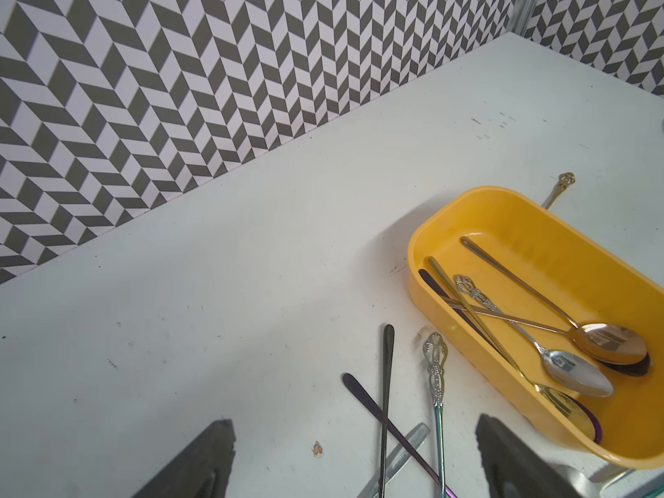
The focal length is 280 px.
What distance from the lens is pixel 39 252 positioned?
38.6 cm

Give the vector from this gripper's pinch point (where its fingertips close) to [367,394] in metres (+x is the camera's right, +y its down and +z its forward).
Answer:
(0.032, 0.078, 0.175)

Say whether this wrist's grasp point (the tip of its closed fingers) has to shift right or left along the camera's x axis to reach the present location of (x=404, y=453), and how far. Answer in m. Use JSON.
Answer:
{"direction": "right", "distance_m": 0.063}

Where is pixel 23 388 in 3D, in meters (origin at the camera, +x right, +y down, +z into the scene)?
(-0.326, 0.139, 0.297)

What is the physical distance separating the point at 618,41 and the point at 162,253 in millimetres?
938

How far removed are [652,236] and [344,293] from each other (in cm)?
40.4

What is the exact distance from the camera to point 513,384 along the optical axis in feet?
0.75

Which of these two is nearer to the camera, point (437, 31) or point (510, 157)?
point (510, 157)

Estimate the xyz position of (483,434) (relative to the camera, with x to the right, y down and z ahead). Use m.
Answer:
(0.044, 0.050, 0.076)

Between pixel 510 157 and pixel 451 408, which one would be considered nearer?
pixel 451 408

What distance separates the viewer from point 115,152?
37.3 centimetres

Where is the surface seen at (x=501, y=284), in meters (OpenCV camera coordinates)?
(0.200, 0.040, 0.322)

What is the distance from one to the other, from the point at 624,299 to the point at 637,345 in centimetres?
4.2

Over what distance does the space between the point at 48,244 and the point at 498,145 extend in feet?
2.22

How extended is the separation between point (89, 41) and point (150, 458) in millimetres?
391

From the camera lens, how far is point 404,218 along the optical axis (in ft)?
1.27

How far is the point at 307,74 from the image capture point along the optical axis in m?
0.46

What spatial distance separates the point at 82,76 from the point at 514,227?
51.1cm

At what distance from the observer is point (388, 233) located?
376mm

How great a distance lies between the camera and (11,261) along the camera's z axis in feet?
1.23

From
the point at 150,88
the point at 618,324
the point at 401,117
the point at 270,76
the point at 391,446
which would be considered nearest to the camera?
the point at 391,446

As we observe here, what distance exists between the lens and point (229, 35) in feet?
1.22

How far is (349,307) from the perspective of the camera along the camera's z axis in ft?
1.05

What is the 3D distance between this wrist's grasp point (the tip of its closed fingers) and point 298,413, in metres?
0.20

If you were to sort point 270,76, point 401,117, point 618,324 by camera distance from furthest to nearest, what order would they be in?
point 401,117 → point 270,76 → point 618,324

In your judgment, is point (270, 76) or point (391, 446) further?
point (270, 76)

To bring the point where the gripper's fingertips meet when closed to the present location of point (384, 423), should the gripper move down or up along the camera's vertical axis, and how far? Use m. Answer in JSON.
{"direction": "down", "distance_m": 0.097}
